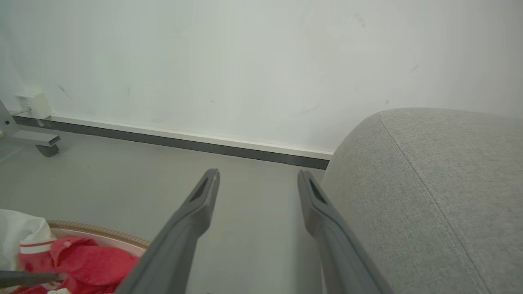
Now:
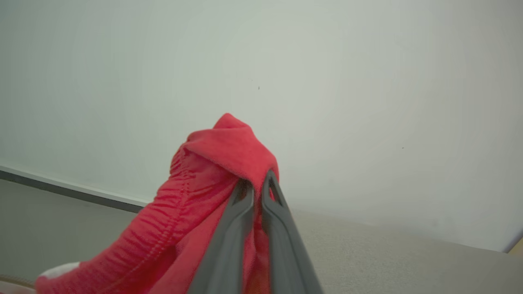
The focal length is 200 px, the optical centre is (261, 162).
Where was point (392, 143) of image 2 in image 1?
out of view
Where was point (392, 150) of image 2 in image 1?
out of view
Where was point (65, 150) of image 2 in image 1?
[107, 77]
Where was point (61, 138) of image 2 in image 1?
[98, 61]
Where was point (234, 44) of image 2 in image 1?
out of view
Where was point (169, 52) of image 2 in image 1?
out of view
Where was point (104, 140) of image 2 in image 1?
[144, 52]
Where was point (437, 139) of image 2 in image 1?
out of view
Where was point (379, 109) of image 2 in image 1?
out of view
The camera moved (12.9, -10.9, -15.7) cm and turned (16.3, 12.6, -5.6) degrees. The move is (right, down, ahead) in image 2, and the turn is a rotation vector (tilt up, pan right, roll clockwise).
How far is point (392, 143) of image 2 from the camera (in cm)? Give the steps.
Same point in image 1: out of view, so can't triangulate
Depth by eye ≈ 66.4 cm
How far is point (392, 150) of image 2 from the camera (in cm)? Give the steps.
Same point in image 1: out of view, so can't triangulate
Depth by eye ≈ 67.5 cm
